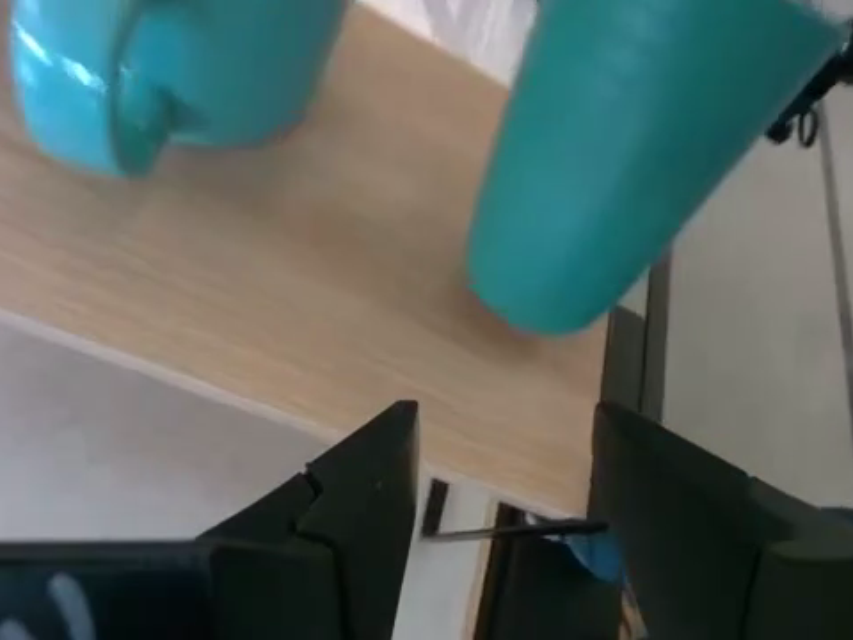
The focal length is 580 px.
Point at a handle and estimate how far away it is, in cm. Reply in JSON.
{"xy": [93, 107], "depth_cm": 13.5}
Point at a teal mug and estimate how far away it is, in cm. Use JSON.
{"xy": [144, 73], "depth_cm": 14.8}
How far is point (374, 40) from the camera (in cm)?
26.4
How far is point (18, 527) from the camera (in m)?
0.265
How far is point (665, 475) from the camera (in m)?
0.077
